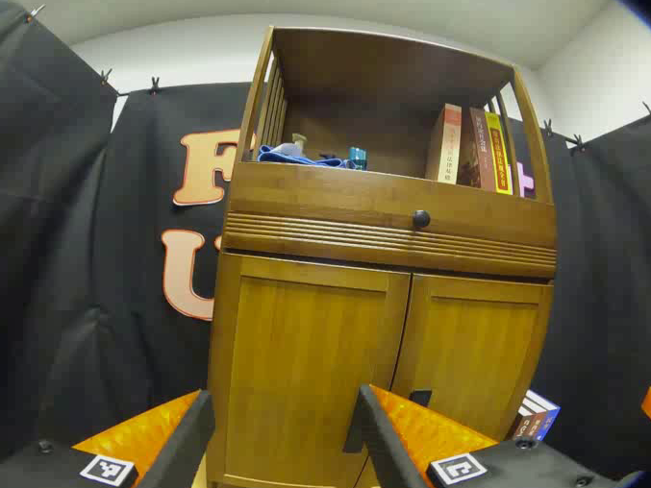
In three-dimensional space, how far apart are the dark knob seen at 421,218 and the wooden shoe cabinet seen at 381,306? About 15.4cm.
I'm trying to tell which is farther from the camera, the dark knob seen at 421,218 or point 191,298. Point 191,298.
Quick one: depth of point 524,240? About 43.6cm.
